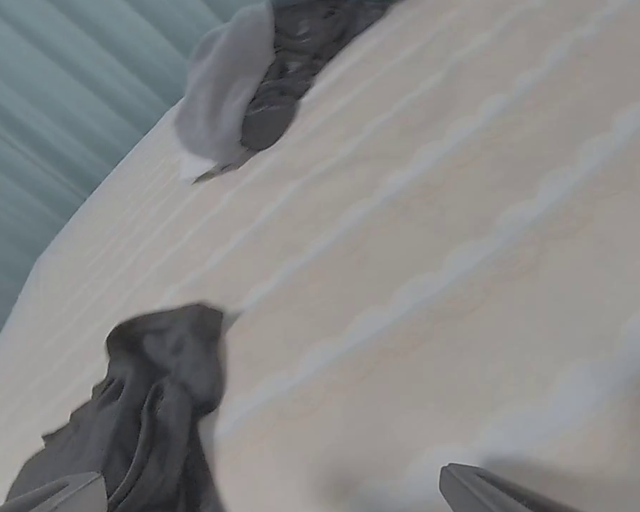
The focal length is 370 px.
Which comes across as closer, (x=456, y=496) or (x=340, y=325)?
(x=456, y=496)

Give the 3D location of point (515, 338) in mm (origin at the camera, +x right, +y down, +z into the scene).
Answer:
(74, 29, 130)

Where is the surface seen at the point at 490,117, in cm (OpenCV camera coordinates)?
(10.3, -8.3, 21.0)

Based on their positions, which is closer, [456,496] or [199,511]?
[456,496]

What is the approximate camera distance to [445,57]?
11.09 inches

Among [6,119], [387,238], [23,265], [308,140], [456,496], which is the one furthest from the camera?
[23,265]

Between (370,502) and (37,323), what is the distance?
0.81m

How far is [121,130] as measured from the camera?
4.612 feet

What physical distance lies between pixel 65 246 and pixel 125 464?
1.05m

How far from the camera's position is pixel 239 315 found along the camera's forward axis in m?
0.24

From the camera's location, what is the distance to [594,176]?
14.8cm

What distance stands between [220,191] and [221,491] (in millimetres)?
300

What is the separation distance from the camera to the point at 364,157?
0.26 m

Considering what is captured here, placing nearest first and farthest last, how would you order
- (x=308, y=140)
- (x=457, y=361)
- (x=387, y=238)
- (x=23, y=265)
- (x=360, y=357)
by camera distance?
(x=457, y=361), (x=360, y=357), (x=387, y=238), (x=308, y=140), (x=23, y=265)

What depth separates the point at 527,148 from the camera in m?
0.18

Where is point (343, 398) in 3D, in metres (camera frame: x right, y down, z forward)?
(0.011, 0.062, 0.156)

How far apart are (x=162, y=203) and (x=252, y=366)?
1.228 ft

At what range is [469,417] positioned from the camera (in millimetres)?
121

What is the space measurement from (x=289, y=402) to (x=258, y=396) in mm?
23

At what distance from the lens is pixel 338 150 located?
28.9 centimetres

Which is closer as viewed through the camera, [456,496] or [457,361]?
[456,496]

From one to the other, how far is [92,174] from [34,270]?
506 millimetres

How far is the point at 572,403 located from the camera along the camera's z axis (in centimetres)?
10.4
